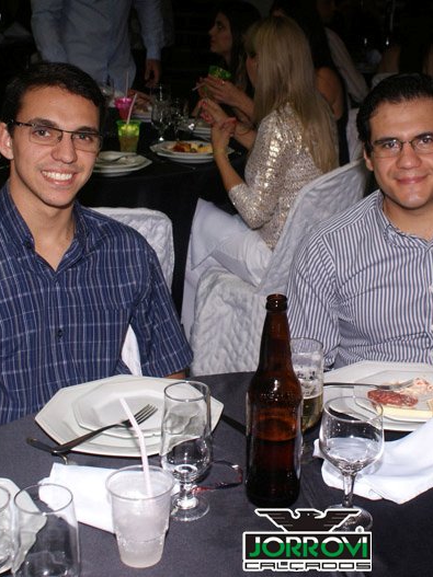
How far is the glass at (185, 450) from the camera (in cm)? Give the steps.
Endpoints: (185, 379), (185, 522)
Actual size ≈ 18.5 cm
Apparent size = 522 − 379 = 143 px
Focal length ≈ 940 px
Depth = focal length × actual size ÷ apparent size = 940 × 18.5 ÷ 143 = 121.6 cm
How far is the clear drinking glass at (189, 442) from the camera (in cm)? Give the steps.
Endpoints: (185, 380), (185, 521)
Actual size ≈ 18.4 cm
Apparent size = 521 − 380 = 141 px
Depth = focal length × actual size ÷ apparent size = 940 × 18.4 ÷ 141 = 122.7 cm
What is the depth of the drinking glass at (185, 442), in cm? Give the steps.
Endpoints: (185, 380), (185, 521)
Actual size ≈ 18.4 cm
Apparent size = 521 − 380 = 141 px
Depth = focal length × actual size ÷ apparent size = 940 × 18.4 ÷ 141 = 122.7 cm
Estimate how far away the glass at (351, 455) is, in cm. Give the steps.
Endpoints: (358, 397), (340, 528)
Actual size ≈ 17.2 cm
Apparent size = √((358 − 340)² + (528 − 397)²) = 132 px
Depth = focal length × actual size ÷ apparent size = 940 × 17.2 ÷ 132 = 122.5 cm
